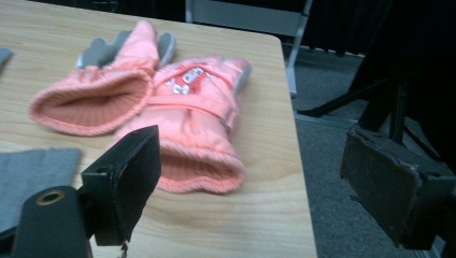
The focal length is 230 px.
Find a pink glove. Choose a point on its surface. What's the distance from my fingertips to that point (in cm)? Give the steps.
Where the fingertips would meet: at (246, 142), depth ≈ 11.2 cm
Pink glove: at (89, 102), depth ≈ 20.6 cm
Forward = object depth - fingertip depth = 20.6 - 11.2 = 9.4 cm
Right of the fingertips ≈ -13.1 cm
Down from the fingertips ≈ -3.0 cm
Distance = √(forward² + right² + down²) = √(9.4² + (-13.1)² + (-3.0)²) = 16.4 cm
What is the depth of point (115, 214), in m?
0.06
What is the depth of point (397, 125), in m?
0.99
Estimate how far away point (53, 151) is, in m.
0.18
